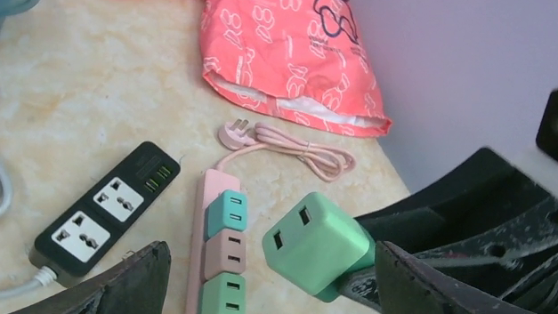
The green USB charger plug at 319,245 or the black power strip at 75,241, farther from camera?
The black power strip
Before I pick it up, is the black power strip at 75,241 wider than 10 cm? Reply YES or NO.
NO
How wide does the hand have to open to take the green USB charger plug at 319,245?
4.3 cm
